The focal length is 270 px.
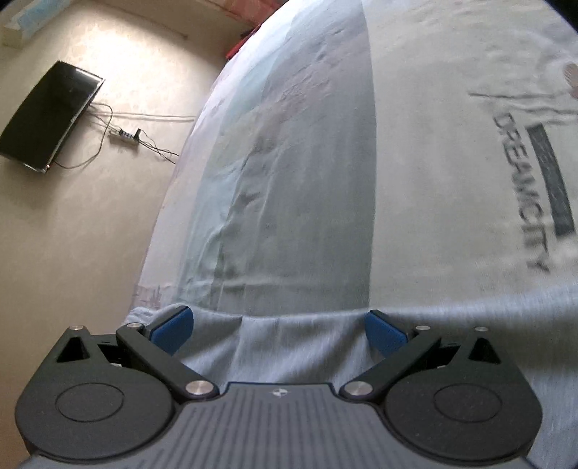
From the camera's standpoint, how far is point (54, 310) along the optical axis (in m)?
0.95

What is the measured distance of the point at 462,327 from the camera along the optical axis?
10.3 centimetres

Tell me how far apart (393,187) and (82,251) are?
142.7cm

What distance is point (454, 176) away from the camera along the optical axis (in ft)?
0.43

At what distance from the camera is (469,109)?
0.13 metres

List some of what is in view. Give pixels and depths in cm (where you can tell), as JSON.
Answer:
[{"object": "grey garment", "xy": [289, 350], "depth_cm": 18.4}, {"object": "power strip", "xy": [123, 135], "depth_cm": 127.5}, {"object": "dark screen", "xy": [47, 115]}, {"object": "printed word", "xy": [523, 194]}]

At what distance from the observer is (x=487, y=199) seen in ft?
0.37

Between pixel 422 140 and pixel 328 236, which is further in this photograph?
pixel 328 236

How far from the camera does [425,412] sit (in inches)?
1.73

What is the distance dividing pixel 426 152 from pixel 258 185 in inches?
8.17

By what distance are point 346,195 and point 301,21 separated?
1.854 ft

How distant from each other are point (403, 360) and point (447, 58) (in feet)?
0.76

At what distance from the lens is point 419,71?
0.556 ft

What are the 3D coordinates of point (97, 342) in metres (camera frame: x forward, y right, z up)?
(0.072, -0.063, -0.032)

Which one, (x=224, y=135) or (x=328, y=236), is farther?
(x=224, y=135)

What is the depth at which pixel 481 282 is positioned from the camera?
10.5 cm

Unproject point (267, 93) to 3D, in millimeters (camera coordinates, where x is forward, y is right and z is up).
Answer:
(417, -26, 272)

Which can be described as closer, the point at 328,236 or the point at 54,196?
the point at 328,236
